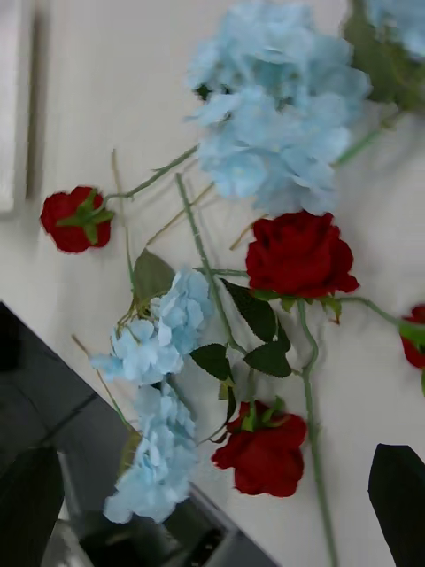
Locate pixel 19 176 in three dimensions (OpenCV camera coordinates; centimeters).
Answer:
(-31.8, -18.3, 58.4)

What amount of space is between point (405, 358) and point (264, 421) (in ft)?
0.458

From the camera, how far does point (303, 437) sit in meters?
0.312

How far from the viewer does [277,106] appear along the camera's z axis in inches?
10.06

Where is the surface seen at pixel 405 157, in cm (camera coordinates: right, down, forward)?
(15.1, -9.8, 26.4)

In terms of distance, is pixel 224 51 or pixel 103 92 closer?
pixel 224 51

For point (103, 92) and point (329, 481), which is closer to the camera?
point (329, 481)

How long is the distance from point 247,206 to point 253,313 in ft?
0.389

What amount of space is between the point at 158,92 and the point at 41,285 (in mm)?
411

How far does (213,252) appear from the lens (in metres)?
0.387

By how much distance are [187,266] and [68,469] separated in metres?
2.231

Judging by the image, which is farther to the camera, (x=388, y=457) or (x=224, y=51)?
(x=224, y=51)

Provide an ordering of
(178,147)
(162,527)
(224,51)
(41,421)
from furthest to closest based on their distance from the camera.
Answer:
(41,421) → (162,527) → (178,147) → (224,51)

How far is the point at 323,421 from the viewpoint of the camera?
0.327 meters

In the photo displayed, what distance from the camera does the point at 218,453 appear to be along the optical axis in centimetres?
33.0

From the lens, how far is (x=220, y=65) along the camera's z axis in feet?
0.844

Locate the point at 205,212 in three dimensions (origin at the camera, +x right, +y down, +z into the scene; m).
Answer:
(-0.002, -0.080, 0.387)

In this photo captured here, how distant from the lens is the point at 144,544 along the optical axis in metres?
0.553

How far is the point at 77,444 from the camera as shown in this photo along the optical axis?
6.649ft

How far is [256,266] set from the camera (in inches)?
10.94

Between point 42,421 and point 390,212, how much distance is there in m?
2.507

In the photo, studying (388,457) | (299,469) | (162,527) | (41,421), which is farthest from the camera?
(41,421)

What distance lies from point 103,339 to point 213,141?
0.372m
